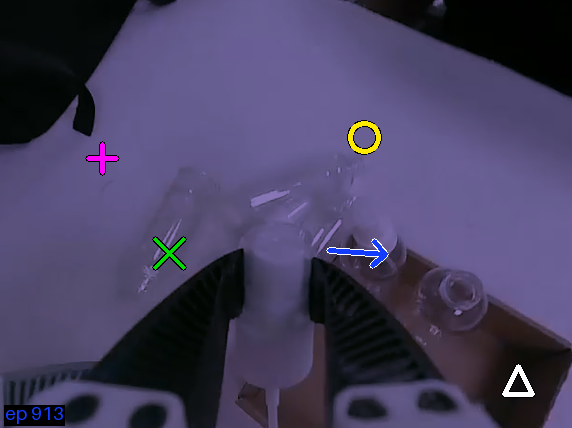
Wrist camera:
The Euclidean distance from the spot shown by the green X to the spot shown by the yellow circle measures 219 mm.
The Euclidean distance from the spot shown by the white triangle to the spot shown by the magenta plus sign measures 425 mm.
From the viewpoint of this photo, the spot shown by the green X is 390 mm away.
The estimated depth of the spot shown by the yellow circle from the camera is 426 mm.
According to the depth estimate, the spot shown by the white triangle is 317 mm from the camera.
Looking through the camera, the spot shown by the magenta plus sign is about 447 mm away.
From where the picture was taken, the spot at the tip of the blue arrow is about 261 mm away.
